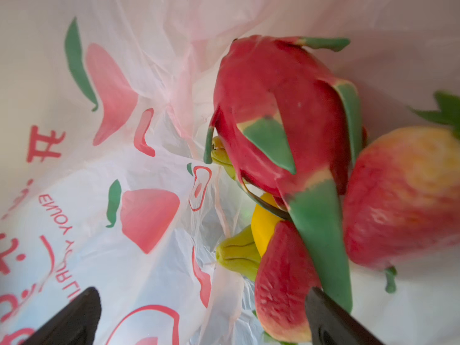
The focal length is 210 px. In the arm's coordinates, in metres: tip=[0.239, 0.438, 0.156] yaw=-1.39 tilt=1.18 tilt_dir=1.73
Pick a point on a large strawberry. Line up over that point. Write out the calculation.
Large strawberry: pixel (412, 198)
Where the gripper would land: (335, 242)
Gap right in the image ≈ 0.024 m
Gap up in the image ≈ 0.042 m
Image right, in the arm's axes = (cos(yaw), sin(yaw)) = (cos(-1.39), sin(-1.39)) = (0.180, -0.984)
Image up, in the arm's axes = (-sin(yaw), cos(yaw)) = (0.984, 0.180)
Move = gap right · image right + gap up · image up = 0.024 · (0.180, -0.984) + 0.042 · (0.984, 0.180) = (0.046, -0.016) m
New position = tip + move = (0.239, 0.438) + (0.046, -0.016) = (0.285, 0.422) m
Distance to move = √(0.046² + (-0.016)²) = 0.049 m
Lined up before moving (within 0.02 m)? 0.049 ≥ 0.02, so no
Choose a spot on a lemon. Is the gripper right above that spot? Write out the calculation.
Lemon: pixel (263, 224)
Where the gripper would land: (335, 242)
Gap right in the image ≈ -0.064 m
Gap up in the image ≈ -0.032 m, after correcting for the viewing angle (in raw pixels, the point is above the landing spot)
Image right, in the arm's axes = (cos(yaw), sin(yaw)) = (cos(-1.39), sin(-1.39)) = (0.180, -0.984)
Image up, in the arm's axes = (-sin(yaw), cos(yaw)) = (0.984, 0.180)
Move = gap right · image right + gap up · image up = -0.064 · (0.180, -0.984) + (-0.032) · (0.984, 0.180) = (-0.043, 0.057) m
New position = tip + move = (0.239, 0.438) + (-0.043, 0.057) = (0.196, 0.495) m
Distance to move = √((-0.043)² + 0.057²) = 0.071 m
Lined up (within 0.02 m)? 0.071 ≥ 0.02, so no
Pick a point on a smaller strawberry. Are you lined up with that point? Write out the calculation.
Smaller strawberry: pixel (284, 281)
Where the gripper would land: (335, 242)
Gap right in the image ≈ -0.007 m
Gap up in the image ≈ -0.027 m
Image right, in the arm's axes = (cos(yaw), sin(yaw)) = (cos(-1.39), sin(-1.39)) = (0.180, -0.984)
Image up, in the arm's axes = (-sin(yaw), cos(yaw)) = (0.984, 0.180)
Move = gap right · image right + gap up · image up = -0.007 · (0.180, -0.984) + (-0.027) · (0.984, 0.180) = (-0.028, 0.002) m
New position = tip + move = (0.239, 0.438) + (-0.028, 0.002) = (0.211, 0.440) m
Distance to move = √((-0.028)² + 0.002²) = 0.028 m
Lined up (within 0.02 m)? 0.028 ≥ 0.02, so no
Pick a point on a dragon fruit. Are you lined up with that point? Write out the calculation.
Dragon fruit: pixel (284, 128)
Where the gripper would land: (335, 242)
Gap right in the image ≈ -0.034 m
Gap up in the image ≈ 0.060 m
Image right, in the arm's axes = (cos(yaw), sin(yaw)) = (cos(-1.39), sin(-1.39)) = (0.180, -0.984)
Image up, in the arm's axes = (-sin(yaw), cos(yaw)) = (0.984, 0.180)
Move = gap right · image right + gap up · image up = -0.034 · (0.180, -0.984) + 0.060 · (0.984, 0.180) = (0.053, 0.044) m
New position = tip + move = (0.239, 0.438) + (0.053, 0.044) = (0.292, 0.482) m
Distance to move = √(0.053² + 0.044²) = 0.069 m
Lined up (within 0.02 m)? 0.069 ≥ 0.02, so no
